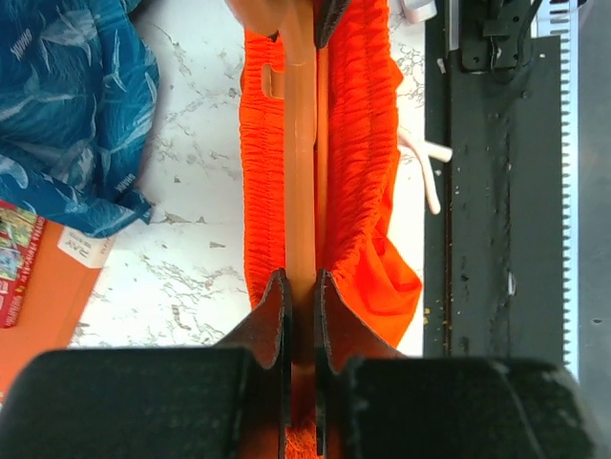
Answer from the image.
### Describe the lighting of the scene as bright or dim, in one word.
Bright

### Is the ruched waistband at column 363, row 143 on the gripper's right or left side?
right

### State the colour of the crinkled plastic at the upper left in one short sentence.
The crinkled plastic is dark blue.

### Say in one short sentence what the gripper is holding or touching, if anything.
The gripper's jaws appear to be at a gathered piece of bright orange fabric.

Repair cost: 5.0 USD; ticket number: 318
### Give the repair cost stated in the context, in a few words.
5.0 USD

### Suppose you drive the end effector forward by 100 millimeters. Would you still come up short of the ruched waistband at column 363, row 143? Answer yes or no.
No

